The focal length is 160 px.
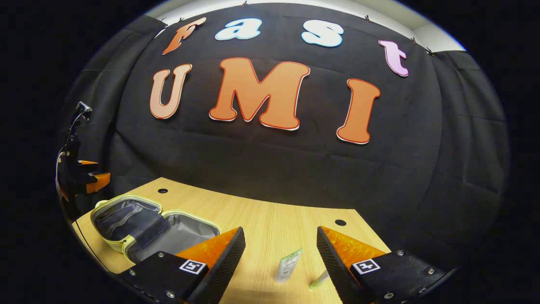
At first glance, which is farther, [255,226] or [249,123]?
[249,123]

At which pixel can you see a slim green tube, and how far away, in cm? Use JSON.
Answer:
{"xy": [318, 280], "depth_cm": 22.6}

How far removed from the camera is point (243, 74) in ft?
1.777

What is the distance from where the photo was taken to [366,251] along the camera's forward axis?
0.075m

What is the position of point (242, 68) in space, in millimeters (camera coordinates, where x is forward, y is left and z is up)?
(536, 107, 372)

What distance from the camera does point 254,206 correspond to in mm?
647

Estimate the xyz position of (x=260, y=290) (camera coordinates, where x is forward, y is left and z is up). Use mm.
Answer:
(219, 27, -346)

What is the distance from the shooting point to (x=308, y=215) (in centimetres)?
61.7

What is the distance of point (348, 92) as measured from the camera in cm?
51.4

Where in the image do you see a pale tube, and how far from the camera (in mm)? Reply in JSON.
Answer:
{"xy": [287, 265], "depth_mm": 231}

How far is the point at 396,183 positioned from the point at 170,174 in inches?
44.60

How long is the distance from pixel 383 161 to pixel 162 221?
85.0 cm

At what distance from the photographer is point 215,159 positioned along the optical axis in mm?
657

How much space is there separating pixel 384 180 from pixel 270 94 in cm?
63.9

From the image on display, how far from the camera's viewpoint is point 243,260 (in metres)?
0.321

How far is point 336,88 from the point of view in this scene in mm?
516

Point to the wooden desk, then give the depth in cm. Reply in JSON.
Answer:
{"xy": [268, 218], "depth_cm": 56.0}

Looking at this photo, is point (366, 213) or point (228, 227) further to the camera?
point (366, 213)

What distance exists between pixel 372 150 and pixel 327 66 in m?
0.413
